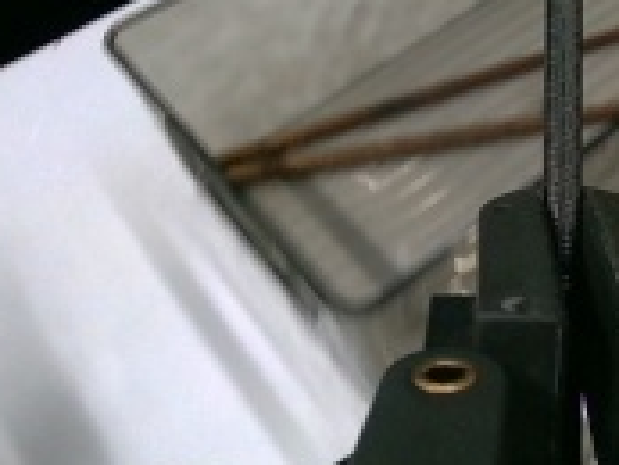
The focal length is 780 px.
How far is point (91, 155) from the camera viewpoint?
361mm

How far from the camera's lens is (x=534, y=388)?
7.4 cm

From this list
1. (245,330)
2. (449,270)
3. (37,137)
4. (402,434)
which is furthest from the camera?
(37,137)

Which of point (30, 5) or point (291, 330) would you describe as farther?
point (30, 5)

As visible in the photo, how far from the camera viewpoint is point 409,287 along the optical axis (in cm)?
18.1

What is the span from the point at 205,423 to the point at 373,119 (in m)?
0.135

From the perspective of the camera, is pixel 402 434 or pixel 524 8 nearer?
pixel 402 434

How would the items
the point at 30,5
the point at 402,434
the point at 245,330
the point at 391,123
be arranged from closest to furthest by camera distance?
the point at 402,434 → the point at 245,330 → the point at 391,123 → the point at 30,5

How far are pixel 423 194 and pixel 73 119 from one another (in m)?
0.176

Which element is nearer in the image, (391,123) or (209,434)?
(209,434)

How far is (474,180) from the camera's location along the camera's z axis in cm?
28.8

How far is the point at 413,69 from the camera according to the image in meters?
0.337

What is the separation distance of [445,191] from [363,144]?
41mm

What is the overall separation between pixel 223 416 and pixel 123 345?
0.168 ft

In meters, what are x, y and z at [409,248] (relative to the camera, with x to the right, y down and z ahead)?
(0.036, 0.006, 0.278)

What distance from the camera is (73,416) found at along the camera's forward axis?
280 mm

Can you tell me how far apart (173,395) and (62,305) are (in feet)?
0.213

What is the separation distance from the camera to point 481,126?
0.297m

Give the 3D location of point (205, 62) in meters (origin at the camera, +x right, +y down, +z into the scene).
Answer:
(-0.037, -0.064, 0.303)

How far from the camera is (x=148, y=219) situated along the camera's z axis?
328 mm

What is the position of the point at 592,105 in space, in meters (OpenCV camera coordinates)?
(0.112, -0.050, 0.292)

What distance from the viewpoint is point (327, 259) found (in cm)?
28.6

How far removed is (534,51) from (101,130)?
0.639 ft
